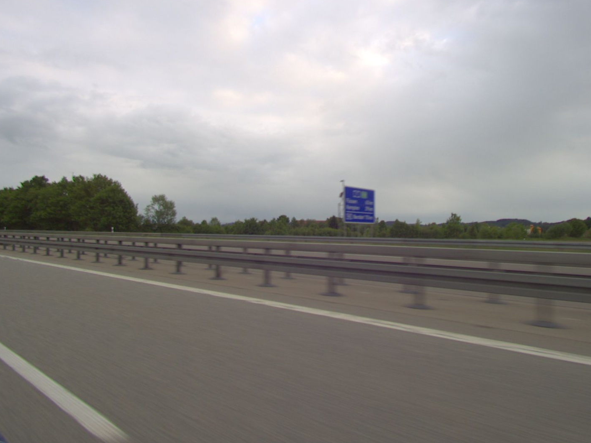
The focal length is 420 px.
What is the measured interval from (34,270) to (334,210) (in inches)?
759

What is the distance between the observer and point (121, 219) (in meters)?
64.2

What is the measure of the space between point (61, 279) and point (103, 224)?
183ft

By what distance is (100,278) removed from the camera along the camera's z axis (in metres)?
12.0

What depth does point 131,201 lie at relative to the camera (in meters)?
67.1

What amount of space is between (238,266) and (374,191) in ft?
74.5

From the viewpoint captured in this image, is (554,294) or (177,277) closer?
(554,294)

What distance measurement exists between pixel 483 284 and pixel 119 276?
10052 mm

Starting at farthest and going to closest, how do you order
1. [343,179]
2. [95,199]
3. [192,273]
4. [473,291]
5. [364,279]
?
[95,199], [343,179], [192,273], [364,279], [473,291]

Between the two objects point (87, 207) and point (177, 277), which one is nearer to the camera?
point (177, 277)

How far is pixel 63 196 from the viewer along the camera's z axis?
78.7m

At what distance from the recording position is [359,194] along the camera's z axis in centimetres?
3002

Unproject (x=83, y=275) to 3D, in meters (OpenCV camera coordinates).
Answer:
(-6.29, 1.58, 12.74)

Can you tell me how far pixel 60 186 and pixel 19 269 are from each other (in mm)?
70647

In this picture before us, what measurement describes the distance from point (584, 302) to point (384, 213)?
26.0 m

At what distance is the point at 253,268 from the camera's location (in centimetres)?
989

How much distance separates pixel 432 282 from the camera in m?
6.84

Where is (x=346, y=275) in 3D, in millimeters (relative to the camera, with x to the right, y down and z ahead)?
(993, 1017, 8042)

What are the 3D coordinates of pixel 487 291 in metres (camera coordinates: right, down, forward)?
(2.89, 1.03, 6.19)

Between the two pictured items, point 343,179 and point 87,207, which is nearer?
point 343,179

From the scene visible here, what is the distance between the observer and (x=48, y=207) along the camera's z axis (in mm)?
77157

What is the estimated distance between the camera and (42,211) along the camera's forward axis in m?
79.4

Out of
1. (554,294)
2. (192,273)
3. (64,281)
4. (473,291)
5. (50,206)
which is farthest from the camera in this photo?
(50,206)
